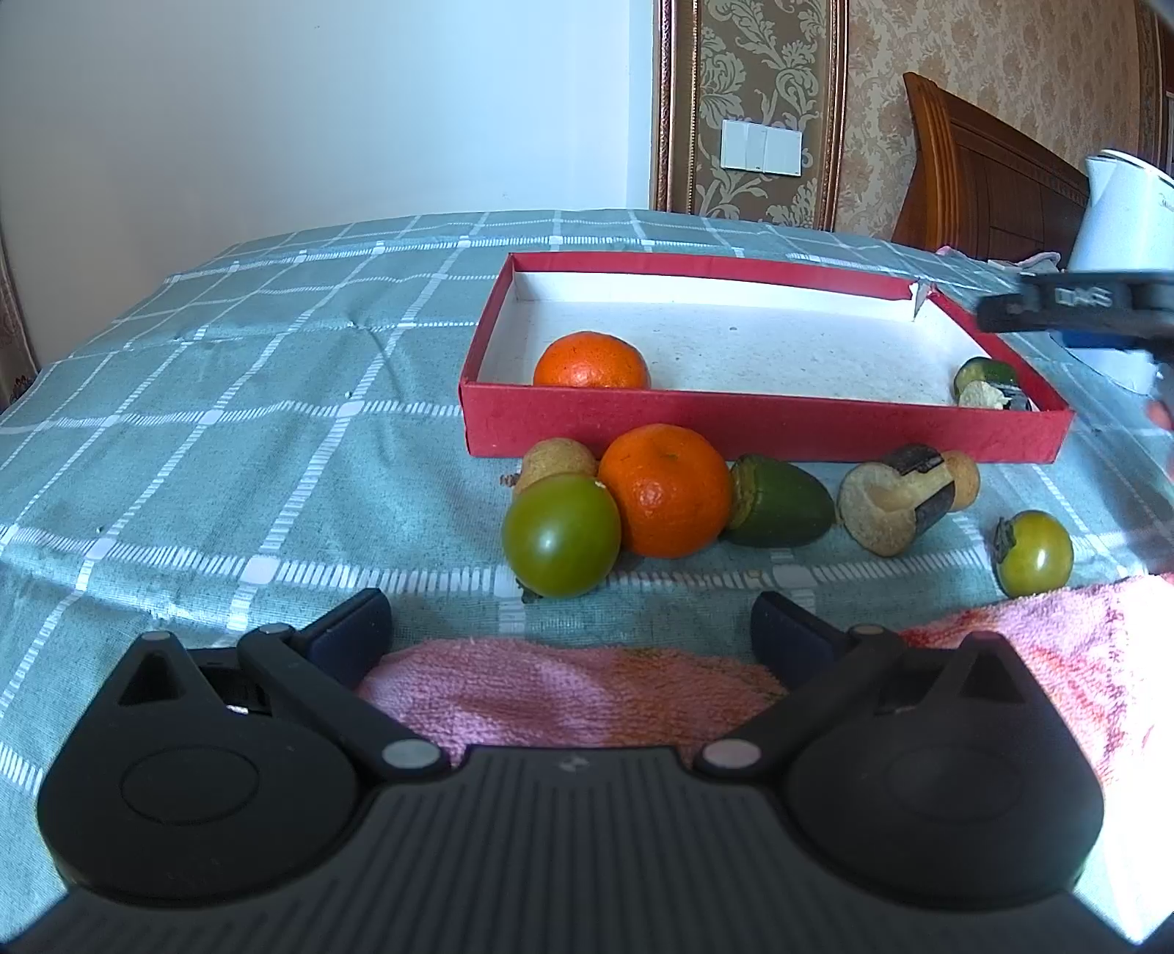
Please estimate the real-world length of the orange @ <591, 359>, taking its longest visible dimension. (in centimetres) Approximately 4.1 cm
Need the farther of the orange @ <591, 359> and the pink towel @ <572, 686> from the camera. The orange
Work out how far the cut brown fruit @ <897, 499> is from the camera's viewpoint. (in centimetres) Approximately 16.1 cm
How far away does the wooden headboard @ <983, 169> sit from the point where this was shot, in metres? Approximately 0.884 m
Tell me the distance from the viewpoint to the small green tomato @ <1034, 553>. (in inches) Approximately 5.5 in
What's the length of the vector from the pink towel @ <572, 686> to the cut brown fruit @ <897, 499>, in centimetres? Approximately 12.4 cm
